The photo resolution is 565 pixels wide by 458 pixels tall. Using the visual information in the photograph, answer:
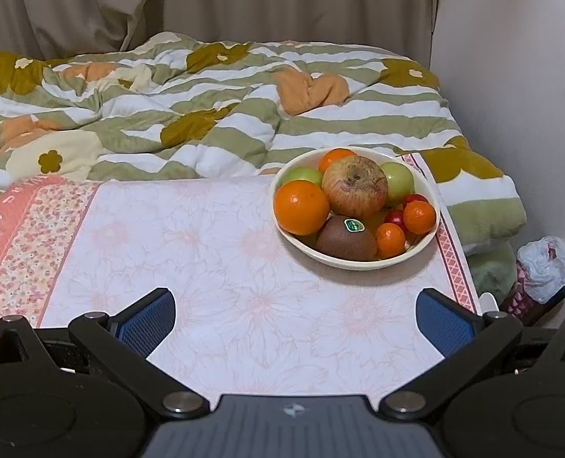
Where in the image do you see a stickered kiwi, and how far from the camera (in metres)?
(346, 237), 0.378 metres

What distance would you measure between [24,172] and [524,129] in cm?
128.8

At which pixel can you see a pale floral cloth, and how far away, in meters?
(211, 275), 0.402 meters

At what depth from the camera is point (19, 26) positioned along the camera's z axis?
1.163 meters

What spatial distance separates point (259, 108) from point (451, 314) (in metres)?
0.864

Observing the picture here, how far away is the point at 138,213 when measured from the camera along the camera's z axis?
0.468 meters

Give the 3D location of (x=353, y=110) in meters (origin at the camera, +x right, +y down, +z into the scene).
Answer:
(0.187, -0.312, 0.964)

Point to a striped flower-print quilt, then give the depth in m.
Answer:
(196,108), 0.989 m

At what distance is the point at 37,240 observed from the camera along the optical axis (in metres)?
0.435

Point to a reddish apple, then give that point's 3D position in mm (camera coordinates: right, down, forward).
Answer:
[354,186], at (74, -43, 385)

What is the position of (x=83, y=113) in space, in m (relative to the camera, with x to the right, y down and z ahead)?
(-0.588, -0.330, 0.973)

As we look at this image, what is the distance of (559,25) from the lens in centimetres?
58.9

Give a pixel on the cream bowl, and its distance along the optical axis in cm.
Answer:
(394, 260), 36.6 cm

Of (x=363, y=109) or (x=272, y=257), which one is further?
(x=363, y=109)

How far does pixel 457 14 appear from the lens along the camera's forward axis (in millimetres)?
1043

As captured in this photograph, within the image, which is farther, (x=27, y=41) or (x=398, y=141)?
(x=27, y=41)

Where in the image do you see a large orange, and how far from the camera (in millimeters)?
(302, 207), 379 millimeters

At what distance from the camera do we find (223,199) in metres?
0.482

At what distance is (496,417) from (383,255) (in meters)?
0.352

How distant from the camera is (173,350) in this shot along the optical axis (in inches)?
13.48

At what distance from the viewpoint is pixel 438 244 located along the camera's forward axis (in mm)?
420

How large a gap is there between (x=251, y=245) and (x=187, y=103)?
2.345 ft

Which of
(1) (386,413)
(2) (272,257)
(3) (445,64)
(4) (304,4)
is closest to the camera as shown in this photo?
(1) (386,413)
